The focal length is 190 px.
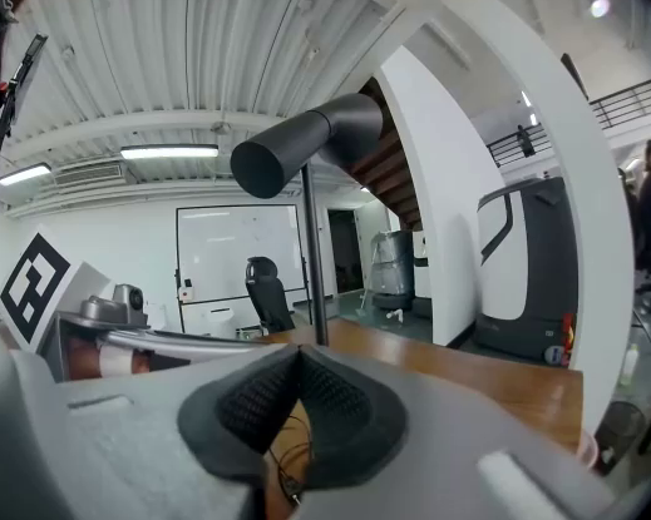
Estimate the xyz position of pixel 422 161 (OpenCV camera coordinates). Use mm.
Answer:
(689, -680, 1179)

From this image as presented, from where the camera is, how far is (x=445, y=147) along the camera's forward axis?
146.6cm

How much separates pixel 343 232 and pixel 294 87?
297.9cm

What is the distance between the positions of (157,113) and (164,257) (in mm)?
2196

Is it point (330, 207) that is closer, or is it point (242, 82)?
point (242, 82)

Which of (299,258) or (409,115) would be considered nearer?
(409,115)

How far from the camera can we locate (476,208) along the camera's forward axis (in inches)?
63.86

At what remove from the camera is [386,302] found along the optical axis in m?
2.548

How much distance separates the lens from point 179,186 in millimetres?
2401

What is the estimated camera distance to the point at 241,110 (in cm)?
172.7

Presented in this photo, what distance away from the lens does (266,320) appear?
1334mm

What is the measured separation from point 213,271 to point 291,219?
95.4cm

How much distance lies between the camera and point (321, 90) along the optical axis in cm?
163.8

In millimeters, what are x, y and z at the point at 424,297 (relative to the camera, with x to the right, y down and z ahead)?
(1089, 413, 1982)

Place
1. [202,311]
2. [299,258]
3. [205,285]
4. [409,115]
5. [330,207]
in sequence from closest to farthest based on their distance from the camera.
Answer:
[409,115] → [205,285] → [299,258] → [202,311] → [330,207]

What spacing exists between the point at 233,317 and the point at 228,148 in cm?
261.7

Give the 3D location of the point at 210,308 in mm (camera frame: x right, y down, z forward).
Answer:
(-1886, 832, 2743)

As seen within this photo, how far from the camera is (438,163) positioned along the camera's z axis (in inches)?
51.63

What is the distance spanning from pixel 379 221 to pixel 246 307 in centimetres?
306.7

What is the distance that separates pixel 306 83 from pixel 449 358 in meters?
2.437

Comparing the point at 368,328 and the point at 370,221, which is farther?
the point at 370,221

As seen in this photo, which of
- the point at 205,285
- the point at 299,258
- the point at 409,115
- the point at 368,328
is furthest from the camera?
the point at 299,258

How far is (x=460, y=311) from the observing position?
4.164ft
